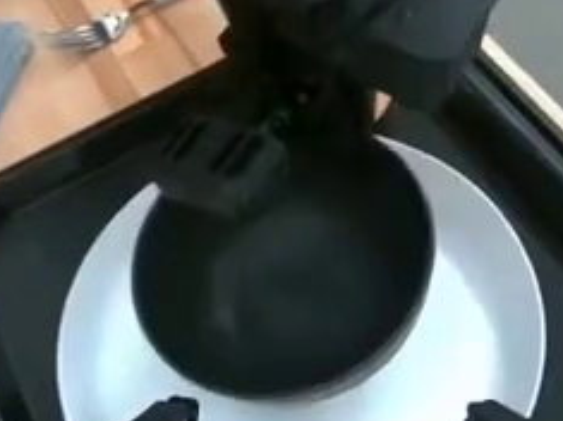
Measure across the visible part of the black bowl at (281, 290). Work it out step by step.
True span ≈ 14.8 cm
Edges: (145, 334), (430, 221)
Span in pixels = √((430 - 145)² + (334 - 221)²) = 307 px
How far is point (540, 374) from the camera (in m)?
0.387
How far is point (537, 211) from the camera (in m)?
0.456
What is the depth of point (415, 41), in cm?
28.1
